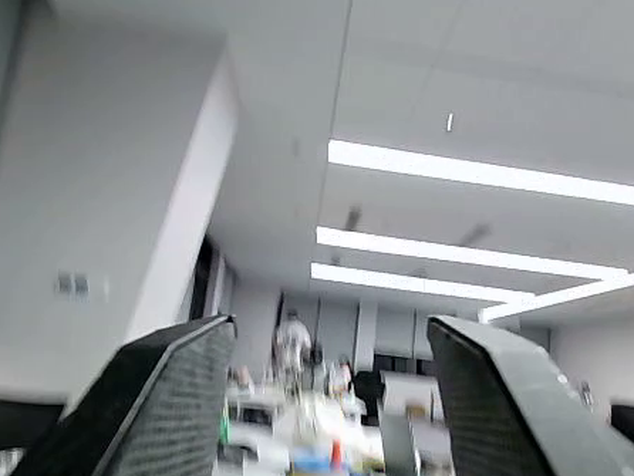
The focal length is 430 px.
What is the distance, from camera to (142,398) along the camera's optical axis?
5.9 cm

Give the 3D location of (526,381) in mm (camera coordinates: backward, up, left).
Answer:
(-60, -21, -31)

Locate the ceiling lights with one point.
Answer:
[545,185]

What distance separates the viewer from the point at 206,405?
7.9 cm

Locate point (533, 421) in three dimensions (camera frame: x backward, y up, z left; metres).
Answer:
(-0.054, -0.024, -0.029)

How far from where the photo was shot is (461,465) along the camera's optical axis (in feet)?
0.237

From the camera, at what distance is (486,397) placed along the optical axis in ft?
0.207

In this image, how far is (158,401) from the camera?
61mm

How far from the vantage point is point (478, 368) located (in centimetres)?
6.7

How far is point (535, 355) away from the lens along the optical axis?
6.6 centimetres

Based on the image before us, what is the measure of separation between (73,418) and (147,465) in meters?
0.012

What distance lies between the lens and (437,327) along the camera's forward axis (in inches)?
3.37
